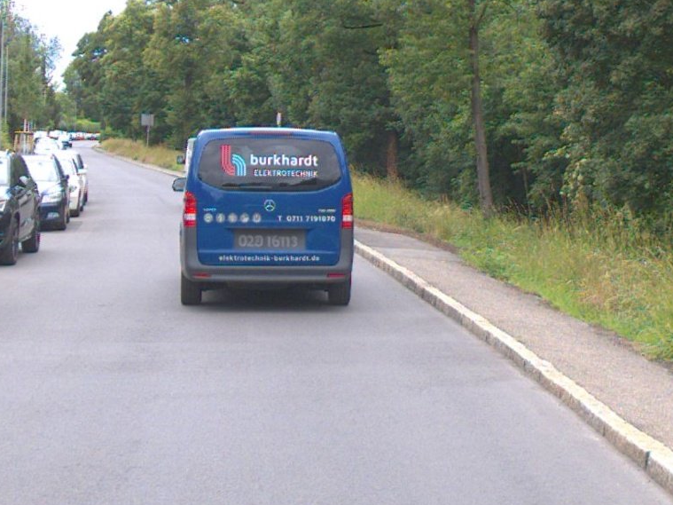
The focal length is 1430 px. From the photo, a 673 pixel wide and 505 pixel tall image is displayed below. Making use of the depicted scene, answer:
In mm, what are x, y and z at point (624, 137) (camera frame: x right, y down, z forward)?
(4355, -1656, 21524)

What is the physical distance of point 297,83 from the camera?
7631 centimetres

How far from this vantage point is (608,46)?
20899mm

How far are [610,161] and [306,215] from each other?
11234 millimetres

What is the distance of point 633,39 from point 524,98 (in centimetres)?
1922

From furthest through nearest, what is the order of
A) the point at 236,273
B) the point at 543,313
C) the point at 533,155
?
the point at 533,155
the point at 236,273
the point at 543,313

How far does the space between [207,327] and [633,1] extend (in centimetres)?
1073

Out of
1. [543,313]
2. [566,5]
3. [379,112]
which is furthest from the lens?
[379,112]

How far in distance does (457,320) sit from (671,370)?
3407 mm

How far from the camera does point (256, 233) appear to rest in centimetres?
1446

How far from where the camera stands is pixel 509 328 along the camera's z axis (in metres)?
11.8

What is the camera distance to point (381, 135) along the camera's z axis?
7319 centimetres

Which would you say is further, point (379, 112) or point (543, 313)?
point (379, 112)

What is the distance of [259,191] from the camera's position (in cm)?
1442

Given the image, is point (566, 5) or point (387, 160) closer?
point (566, 5)

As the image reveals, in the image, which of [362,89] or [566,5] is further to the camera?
[362,89]

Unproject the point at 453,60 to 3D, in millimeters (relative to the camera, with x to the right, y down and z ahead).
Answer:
(3023, -4724, 36743)

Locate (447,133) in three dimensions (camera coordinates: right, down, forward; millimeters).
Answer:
(3752, -3830, 48365)

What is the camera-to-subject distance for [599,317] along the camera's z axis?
14138 millimetres

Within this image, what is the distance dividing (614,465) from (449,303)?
7912mm

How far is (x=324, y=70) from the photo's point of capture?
76.2 m

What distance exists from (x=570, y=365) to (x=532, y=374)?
381 millimetres

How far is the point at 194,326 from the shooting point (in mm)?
11943
